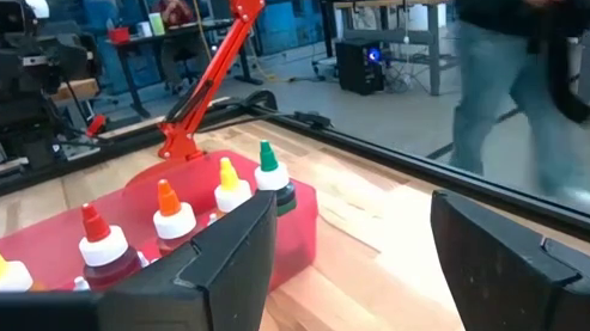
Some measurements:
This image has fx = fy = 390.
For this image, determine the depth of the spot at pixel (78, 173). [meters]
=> 0.664 metres, roughly.
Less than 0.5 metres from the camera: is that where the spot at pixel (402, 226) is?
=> Yes
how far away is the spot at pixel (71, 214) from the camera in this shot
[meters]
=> About 0.391 metres from the camera.
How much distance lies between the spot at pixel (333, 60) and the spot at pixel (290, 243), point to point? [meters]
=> I'd say 4.111 metres.
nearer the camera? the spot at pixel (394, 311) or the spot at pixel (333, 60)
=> The closer one is the spot at pixel (394, 311).
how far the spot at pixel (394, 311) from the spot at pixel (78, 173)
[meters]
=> It's about 0.574 metres.
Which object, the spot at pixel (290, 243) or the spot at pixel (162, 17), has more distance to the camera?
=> Farther: the spot at pixel (162, 17)
